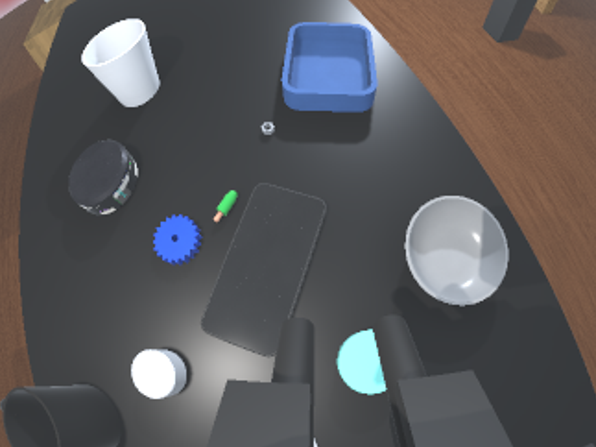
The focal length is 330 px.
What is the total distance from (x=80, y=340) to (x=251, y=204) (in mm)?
243

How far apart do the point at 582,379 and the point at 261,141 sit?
0.46 m

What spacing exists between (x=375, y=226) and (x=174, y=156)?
238mm

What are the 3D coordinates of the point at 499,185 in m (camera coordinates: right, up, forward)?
(0.900, 0.153, 1.268)

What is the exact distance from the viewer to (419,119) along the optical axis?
358 millimetres

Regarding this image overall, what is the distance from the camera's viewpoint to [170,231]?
1.022 ft

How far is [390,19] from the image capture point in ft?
5.60

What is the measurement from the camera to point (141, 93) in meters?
0.37

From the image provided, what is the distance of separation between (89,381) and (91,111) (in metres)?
0.36

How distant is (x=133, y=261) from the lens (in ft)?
1.03

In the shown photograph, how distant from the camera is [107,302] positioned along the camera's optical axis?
0.30 metres

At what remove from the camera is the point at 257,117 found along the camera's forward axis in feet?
1.21

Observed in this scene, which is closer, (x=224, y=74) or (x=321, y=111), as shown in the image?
(x=321, y=111)

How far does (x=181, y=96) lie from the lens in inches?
15.39

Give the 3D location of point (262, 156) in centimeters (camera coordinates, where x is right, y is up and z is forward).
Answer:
(-3.9, 7.3, 35.0)

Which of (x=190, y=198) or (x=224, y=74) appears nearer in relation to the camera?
(x=190, y=198)
